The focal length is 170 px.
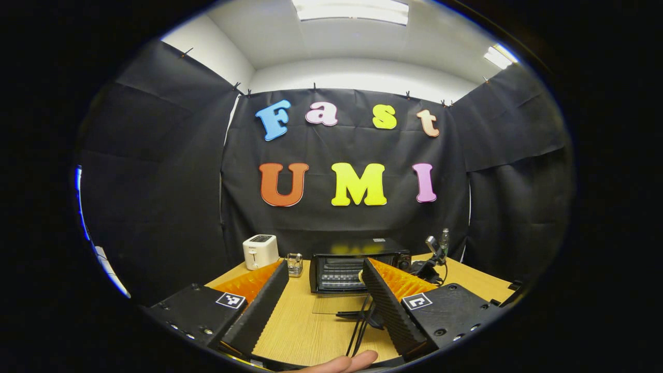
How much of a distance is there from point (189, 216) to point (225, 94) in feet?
3.310

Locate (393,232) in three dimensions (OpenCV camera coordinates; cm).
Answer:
(37.9, 28.1, 89.7)

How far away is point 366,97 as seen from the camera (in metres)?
1.055

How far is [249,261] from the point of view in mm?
593

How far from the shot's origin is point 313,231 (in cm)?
91.3

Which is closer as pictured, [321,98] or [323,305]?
[323,305]

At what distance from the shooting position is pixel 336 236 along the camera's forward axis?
0.905m

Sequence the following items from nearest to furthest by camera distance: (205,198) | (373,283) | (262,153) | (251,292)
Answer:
(251,292), (373,283), (205,198), (262,153)

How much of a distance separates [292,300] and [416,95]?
176.8 cm

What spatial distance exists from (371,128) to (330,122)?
11.02 inches

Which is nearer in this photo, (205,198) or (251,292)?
(251,292)

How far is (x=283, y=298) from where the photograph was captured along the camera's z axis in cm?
42.4

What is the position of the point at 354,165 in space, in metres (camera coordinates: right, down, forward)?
(0.154, -0.171, 0.982)

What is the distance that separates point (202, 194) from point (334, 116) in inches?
40.17

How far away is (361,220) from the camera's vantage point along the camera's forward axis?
916 mm

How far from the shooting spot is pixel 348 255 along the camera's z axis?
454 millimetres

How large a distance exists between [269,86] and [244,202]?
121.4 cm

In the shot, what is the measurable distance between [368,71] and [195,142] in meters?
1.633

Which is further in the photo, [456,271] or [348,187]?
[348,187]

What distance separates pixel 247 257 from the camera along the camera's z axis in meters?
0.595

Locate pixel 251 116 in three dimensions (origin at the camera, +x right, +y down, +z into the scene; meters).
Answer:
(-0.578, -0.622, 1.022)

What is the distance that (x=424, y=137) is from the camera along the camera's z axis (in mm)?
987

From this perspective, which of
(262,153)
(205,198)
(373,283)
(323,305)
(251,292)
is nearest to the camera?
(251,292)
